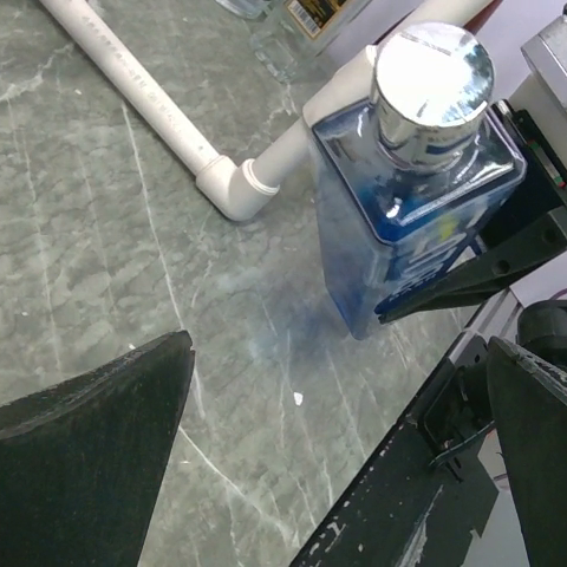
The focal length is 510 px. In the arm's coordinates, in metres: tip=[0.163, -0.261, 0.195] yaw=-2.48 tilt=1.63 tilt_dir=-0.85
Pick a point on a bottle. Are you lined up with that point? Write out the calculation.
Bottle: at (415, 201)
Where the gripper would land if lowered straight down: (84, 509)
Error right in the picture ≈ 0.003 m
Error up in the picture ≈ 0.042 m
Picture right, in the arm's axes = (cos(yaw), sin(yaw)) = (cos(-2.48), sin(-2.48)) = (-0.789, -0.614)
Picture up, in the arm's axes = (-sin(yaw), cos(yaw)) = (0.614, -0.789)
Move = error right × picture right + error up × picture up = 0.003 × (-0.789, -0.614) + 0.042 × (0.614, -0.789) = (0.023, -0.035) m
Target = tip + move = (0.163, -0.261) + (0.023, -0.035) = (0.186, -0.296) m
Length of the move = √(0.023² + (-0.035)²) = 0.042 m
Lined up (within 0.02 m)? 0.042 ≥ 0.02, so no
